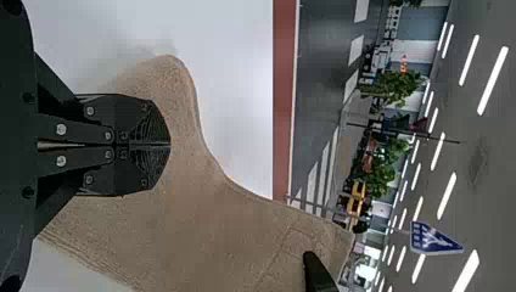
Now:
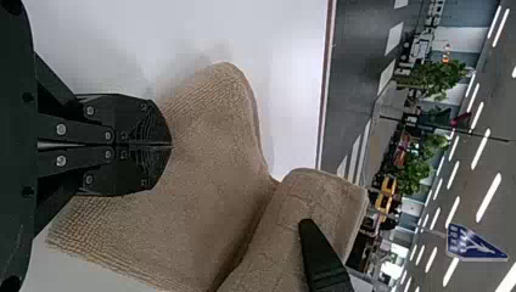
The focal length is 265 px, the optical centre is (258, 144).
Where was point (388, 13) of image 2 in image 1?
[349, 27]
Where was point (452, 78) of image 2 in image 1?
[409, 86]
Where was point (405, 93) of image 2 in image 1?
[370, 101]
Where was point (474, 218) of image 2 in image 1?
[435, 216]
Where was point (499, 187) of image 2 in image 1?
[455, 186]
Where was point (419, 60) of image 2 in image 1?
[380, 70]
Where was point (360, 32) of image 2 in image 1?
[324, 43]
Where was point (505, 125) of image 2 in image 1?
[457, 128]
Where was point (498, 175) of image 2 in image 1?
[453, 174]
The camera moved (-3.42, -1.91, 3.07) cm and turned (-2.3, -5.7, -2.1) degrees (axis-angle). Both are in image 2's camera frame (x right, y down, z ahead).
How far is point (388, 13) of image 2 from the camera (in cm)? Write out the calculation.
Same point in image 1: (349, 27)
Lens distortion: small
With the camera's turn undone = (349, 27) rotated by (2.3, 5.7, 2.1) degrees = (386, 13)
Disparity in x = 386 - 388 = -2 px, too small to triangulate
Estimated depth: about 514.9 cm
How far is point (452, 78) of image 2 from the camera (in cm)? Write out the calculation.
Same point in image 1: (409, 86)
Lens distortion: small
With the camera's turn undone = (409, 86) rotated by (2.3, 5.7, 2.1) degrees = (450, 77)
Disparity in x = 450 - 452 = -2 px, too small to triangulate
Estimated depth: about 764.2 cm
